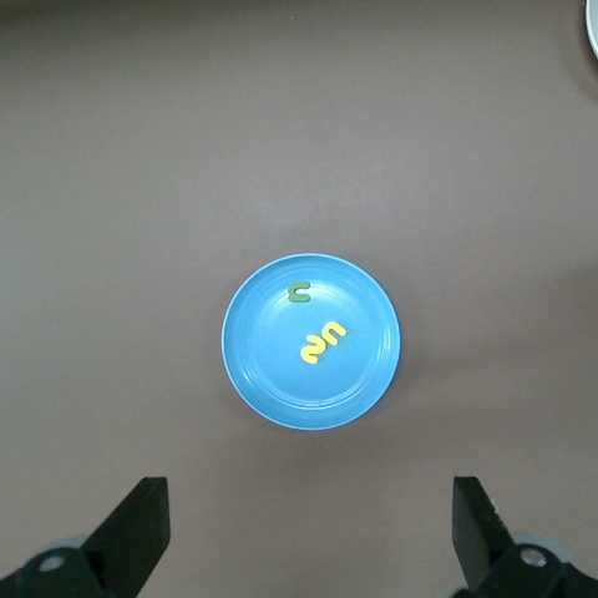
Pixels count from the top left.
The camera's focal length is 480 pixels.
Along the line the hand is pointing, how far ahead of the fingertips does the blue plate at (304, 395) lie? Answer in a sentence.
Along the gripper's pointing direction, the blue plate at (304, 395) lies ahead of the fingertips by 38.4cm.

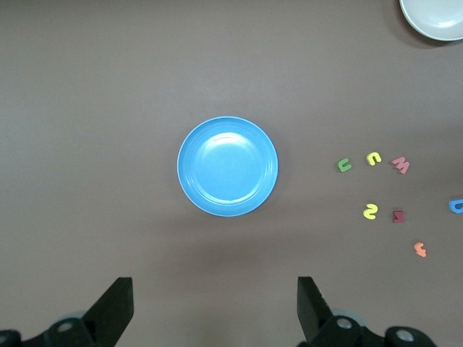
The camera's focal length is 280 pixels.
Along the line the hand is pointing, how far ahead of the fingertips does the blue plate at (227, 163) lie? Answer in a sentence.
Along the gripper's pointing direction, the blue plate at (227, 163) lies ahead of the fingertips by 40.8cm.

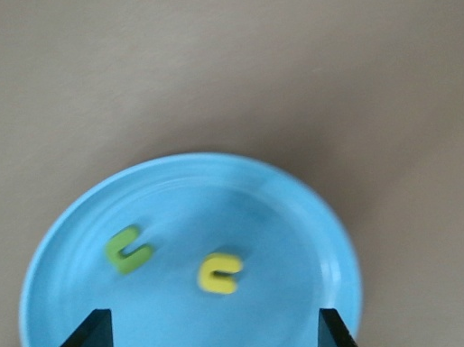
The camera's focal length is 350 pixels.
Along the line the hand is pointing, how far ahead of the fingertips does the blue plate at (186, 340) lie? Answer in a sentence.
Along the gripper's pointing direction, the blue plate at (186, 340) lies ahead of the fingertips by 5.7cm.

